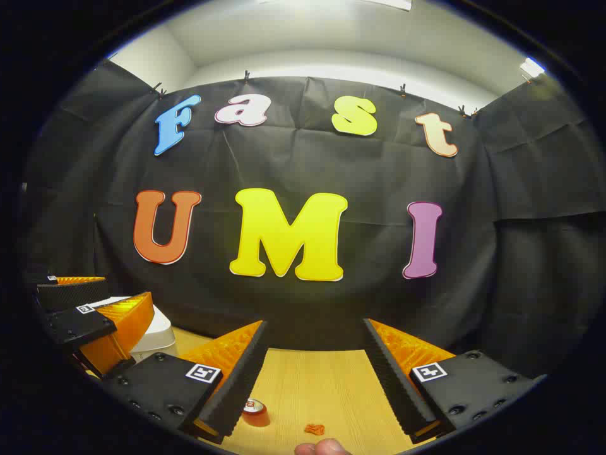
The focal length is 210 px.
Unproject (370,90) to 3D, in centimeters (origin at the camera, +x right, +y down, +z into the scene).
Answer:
(31.2, -76.8, 73.4)

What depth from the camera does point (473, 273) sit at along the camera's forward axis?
2.030 feet

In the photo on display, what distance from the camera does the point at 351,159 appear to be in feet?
2.22

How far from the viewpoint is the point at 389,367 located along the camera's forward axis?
0.238 feet

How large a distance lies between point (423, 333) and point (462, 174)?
2.695ft

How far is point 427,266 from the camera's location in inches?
24.67

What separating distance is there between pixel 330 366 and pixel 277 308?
317 mm

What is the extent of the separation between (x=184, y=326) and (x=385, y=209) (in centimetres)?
91.4

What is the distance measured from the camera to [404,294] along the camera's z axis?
62.8 centimetres

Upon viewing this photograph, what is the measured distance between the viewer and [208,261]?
2.035 ft

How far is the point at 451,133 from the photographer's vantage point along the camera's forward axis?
28.50 inches

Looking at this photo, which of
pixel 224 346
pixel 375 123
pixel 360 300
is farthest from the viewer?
pixel 375 123

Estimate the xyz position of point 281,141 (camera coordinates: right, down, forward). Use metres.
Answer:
(-0.081, -0.352, 0.673)

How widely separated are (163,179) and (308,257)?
65.4cm

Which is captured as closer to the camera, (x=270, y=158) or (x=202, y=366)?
(x=202, y=366)

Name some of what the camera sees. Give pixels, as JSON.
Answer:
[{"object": "can", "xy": [255, 412]}, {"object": "bin", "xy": [158, 335]}, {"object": "small orange crumpled paper", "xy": [314, 430]}]

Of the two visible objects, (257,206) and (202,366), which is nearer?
(202,366)

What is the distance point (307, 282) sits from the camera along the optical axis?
61.9 centimetres
